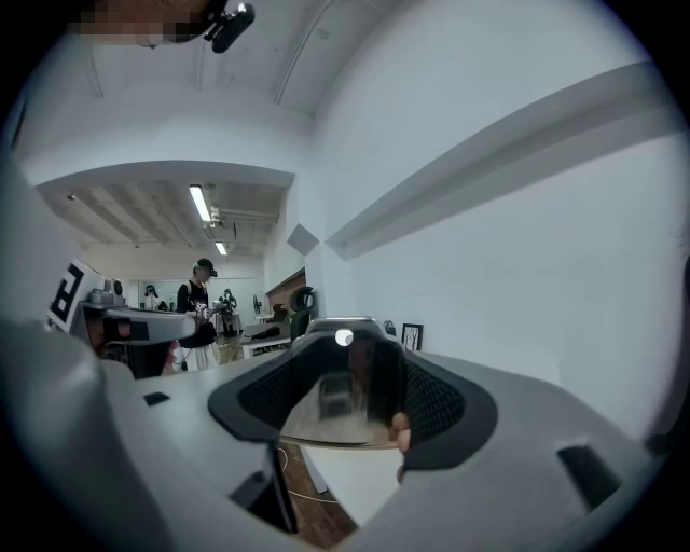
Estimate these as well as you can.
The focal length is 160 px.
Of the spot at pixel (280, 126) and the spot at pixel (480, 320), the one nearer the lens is the spot at pixel (480, 320).
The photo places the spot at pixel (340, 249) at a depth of 1.183 m.
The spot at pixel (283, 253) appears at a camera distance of 2.430 m.
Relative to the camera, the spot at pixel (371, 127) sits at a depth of 0.652 m.
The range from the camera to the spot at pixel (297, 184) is 1.154 m.
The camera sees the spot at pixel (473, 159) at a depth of 0.405 m.
